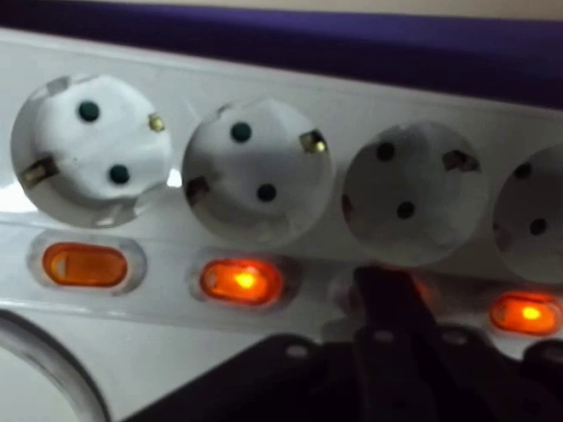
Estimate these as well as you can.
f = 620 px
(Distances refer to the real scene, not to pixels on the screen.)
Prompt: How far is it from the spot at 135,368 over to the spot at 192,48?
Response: Around 11.2 cm.

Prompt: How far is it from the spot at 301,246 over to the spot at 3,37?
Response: Around 9.1 cm.

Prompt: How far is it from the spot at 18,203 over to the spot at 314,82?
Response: Around 8.3 cm.

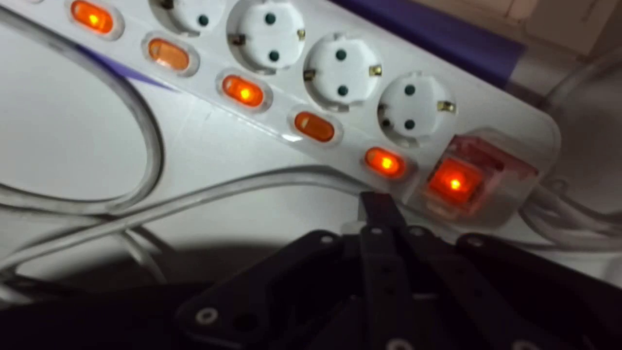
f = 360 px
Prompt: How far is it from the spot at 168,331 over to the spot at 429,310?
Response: Around 6.3 cm.

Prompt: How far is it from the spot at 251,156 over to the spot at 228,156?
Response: Around 1.6 cm.

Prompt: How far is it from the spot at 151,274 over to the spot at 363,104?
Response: Around 19.8 cm.

